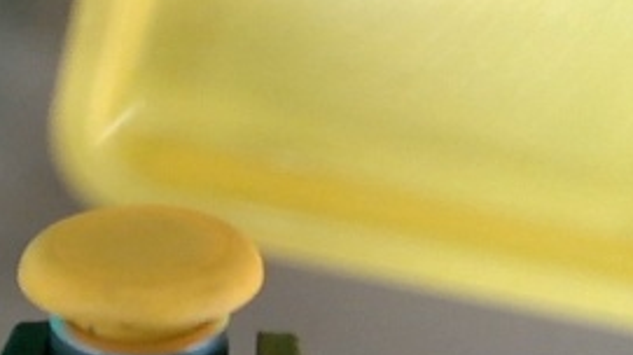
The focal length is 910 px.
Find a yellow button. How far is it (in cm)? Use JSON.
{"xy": [145, 279], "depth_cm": 13.4}
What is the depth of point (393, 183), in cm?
33.6
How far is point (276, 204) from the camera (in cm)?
31.9
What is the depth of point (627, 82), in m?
0.333
